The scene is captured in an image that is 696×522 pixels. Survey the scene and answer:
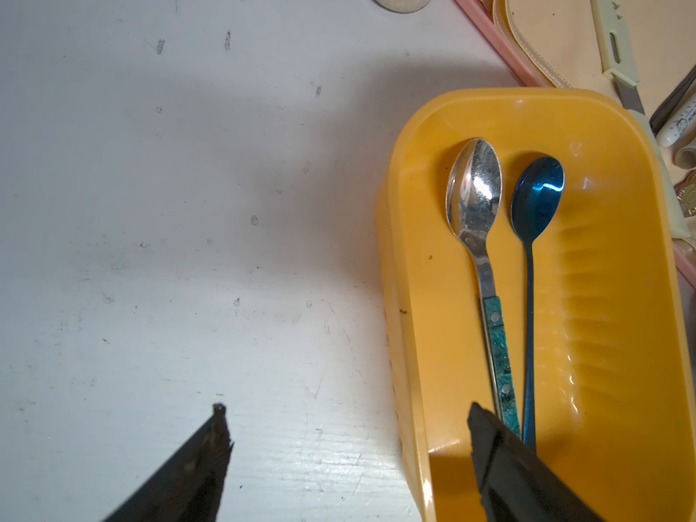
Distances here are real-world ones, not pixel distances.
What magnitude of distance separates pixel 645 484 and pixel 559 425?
0.049 meters

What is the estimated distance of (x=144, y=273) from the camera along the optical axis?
0.174 metres

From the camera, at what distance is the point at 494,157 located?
0.611ft

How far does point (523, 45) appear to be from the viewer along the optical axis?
0.220 metres

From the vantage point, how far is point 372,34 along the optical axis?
20.7 centimetres

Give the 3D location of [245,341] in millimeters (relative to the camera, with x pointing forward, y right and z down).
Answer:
(183, -63, 46)

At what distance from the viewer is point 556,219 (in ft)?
0.715

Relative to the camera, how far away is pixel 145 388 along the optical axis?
0.564 ft

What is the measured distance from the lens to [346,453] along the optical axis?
0.193 metres

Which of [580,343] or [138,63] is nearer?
[138,63]

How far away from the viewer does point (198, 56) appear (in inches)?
7.26

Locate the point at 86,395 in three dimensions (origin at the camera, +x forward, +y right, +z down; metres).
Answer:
(0.166, -0.146, 0.070)

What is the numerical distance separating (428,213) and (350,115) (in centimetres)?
8.3

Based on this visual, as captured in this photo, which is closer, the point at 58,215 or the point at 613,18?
the point at 58,215

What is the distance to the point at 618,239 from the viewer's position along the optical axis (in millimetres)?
194

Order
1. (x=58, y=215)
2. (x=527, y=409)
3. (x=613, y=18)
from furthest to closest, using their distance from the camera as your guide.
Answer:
(x=613, y=18)
(x=527, y=409)
(x=58, y=215)

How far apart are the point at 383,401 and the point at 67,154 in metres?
0.238

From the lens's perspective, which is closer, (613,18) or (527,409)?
(527,409)

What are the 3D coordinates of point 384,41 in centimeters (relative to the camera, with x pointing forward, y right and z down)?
(20.9, 2.6, -14.8)

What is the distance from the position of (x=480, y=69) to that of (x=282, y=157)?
0.543 ft

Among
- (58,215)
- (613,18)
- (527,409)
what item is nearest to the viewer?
(58,215)

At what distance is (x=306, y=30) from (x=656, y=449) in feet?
1.119

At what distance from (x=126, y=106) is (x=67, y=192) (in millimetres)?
58
